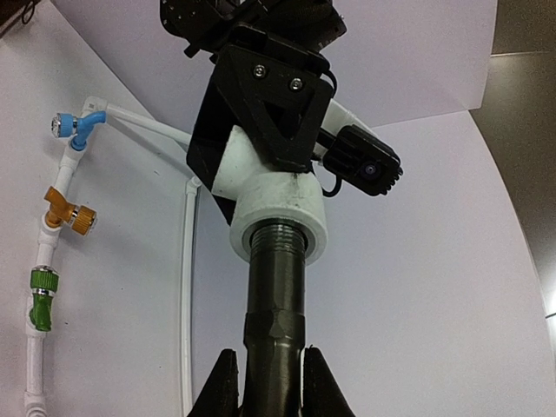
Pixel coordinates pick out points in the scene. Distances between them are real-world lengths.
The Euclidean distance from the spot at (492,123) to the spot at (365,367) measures 822 mm.
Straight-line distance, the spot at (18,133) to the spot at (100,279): 311 mm.
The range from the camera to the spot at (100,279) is 503 mm.
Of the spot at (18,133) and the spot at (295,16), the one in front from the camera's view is the spot at (295,16).
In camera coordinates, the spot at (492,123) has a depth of 755 mm.
